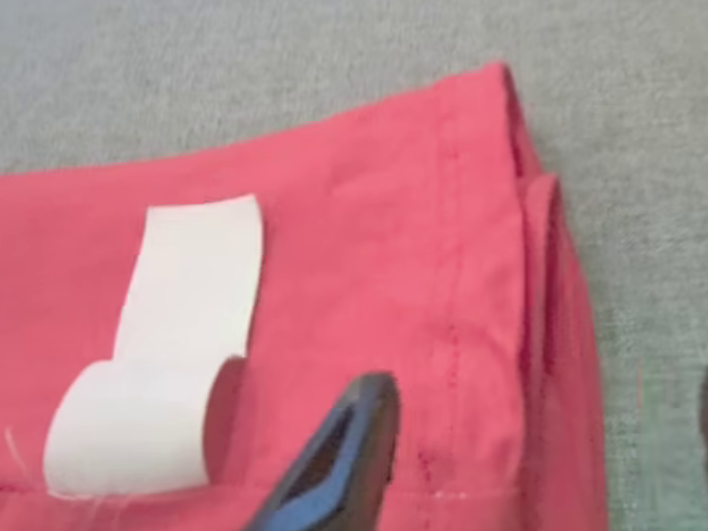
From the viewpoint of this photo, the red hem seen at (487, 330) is 12.5 centimetres away.
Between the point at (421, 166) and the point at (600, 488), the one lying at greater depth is the point at (421, 166).
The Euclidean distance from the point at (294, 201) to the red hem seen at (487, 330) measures 5.5 centimetres.
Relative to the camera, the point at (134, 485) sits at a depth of 13.1 centimetres.
